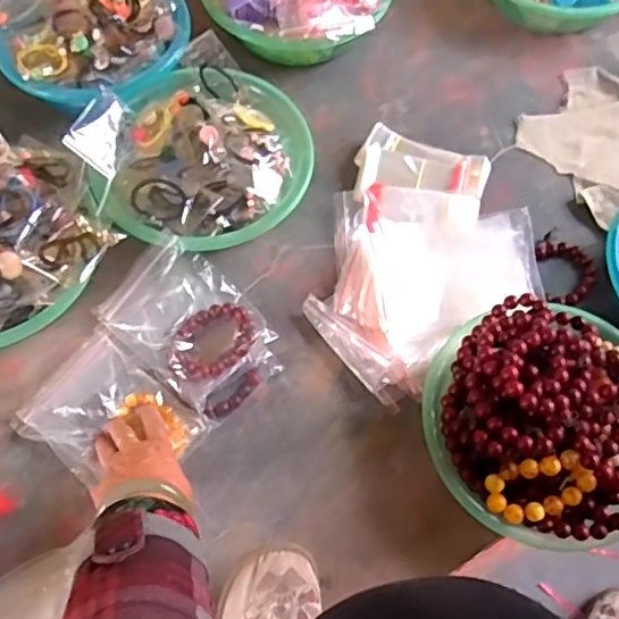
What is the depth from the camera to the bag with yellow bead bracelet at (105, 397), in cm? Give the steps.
Opposite edges: (72, 355), (182, 453)
Actual size parallel to the image plane ≈ 14.9 cm
Size in the image = √((182 - 72)² + (453 - 355)²) = 147 px
Focal length ≈ 640 px
Distance = focal length · actual size / size in the image = 640 · 14.9 / 147 = 64.9 cm
